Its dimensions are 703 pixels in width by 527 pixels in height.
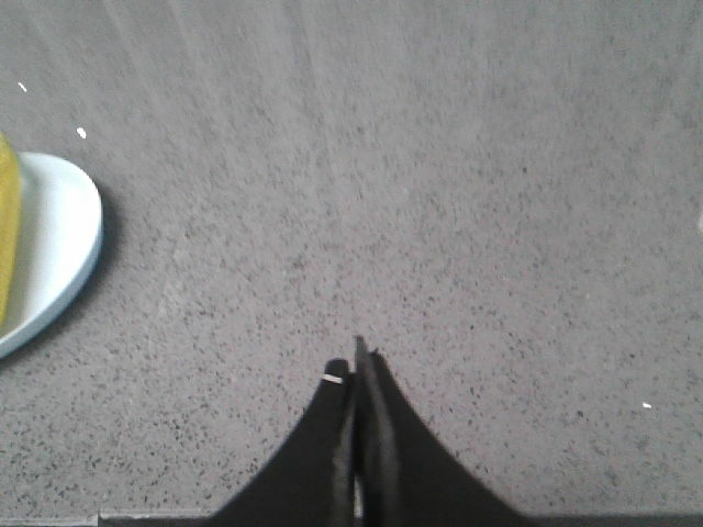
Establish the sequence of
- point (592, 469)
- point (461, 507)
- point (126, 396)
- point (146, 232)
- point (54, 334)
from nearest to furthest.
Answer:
point (461, 507) → point (592, 469) → point (126, 396) → point (54, 334) → point (146, 232)

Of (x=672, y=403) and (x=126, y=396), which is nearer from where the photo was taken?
(x=672, y=403)

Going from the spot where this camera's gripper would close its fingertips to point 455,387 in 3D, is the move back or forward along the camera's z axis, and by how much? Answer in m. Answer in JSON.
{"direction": "forward", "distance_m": 0.161}

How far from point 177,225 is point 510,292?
224mm

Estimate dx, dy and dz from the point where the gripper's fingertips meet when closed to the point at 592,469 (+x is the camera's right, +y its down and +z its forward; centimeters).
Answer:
(10.7, 6.7, 13.0)

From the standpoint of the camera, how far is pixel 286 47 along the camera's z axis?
1.671ft

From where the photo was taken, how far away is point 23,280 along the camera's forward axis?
1.160 ft

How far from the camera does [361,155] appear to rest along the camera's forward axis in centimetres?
40.1

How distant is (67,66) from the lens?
1.733ft

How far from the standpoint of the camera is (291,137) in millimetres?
423

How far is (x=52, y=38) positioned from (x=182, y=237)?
0.352 m

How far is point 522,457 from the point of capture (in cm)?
25.3

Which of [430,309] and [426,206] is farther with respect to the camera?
[426,206]

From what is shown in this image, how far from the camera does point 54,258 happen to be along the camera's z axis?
1.180 ft

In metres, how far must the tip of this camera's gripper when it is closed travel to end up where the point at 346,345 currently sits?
0.184

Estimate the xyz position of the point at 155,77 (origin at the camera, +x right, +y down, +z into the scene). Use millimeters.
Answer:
(-177, -159, 500)

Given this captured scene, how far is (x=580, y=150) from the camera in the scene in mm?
380

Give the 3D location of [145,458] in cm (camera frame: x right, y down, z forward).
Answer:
(-10.0, 10.3, 27.1)

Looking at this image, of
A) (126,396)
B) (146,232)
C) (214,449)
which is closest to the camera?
(214,449)

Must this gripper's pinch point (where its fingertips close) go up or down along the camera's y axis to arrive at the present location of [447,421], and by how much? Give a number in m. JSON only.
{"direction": "down", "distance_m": 0.052}

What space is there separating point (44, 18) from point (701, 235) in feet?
2.158

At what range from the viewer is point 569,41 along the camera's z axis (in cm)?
46.5

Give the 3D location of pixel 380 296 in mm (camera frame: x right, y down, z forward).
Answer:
(19, 27, 318)

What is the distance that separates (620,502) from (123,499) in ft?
0.741

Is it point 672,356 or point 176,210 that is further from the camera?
point 176,210

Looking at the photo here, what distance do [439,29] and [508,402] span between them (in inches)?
14.26

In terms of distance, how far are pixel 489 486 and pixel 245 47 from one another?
0.434 metres
